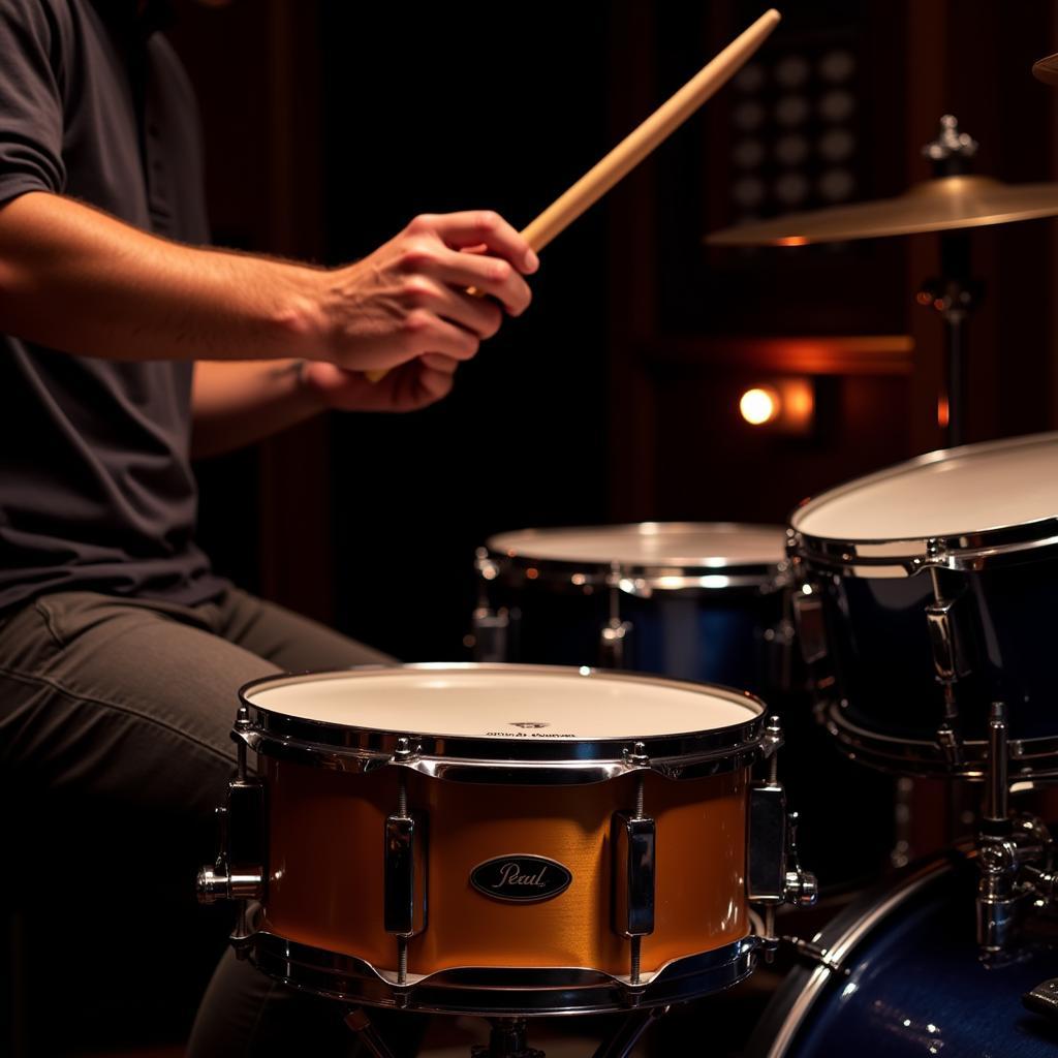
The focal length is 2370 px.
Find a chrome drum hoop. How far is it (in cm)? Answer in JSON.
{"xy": [503, 751], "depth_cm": 160.6}
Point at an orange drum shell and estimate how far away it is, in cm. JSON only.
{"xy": [479, 834], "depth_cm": 162.5}
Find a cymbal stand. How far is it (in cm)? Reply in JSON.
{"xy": [954, 279], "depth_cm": 252.4}
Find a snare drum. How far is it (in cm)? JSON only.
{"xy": [500, 835], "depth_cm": 162.4}
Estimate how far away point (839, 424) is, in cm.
342.3
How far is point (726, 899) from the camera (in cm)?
170.6
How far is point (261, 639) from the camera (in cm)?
228.2
